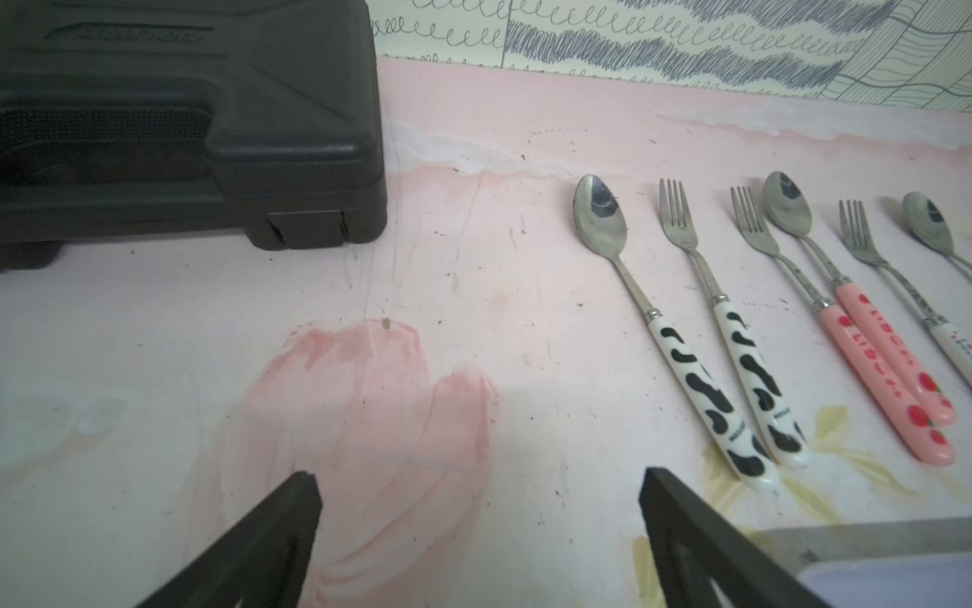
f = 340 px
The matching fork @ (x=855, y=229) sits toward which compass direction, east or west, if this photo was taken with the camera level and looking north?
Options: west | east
east

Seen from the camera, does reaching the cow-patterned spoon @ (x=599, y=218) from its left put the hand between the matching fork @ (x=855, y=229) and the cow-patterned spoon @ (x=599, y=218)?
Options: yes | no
no

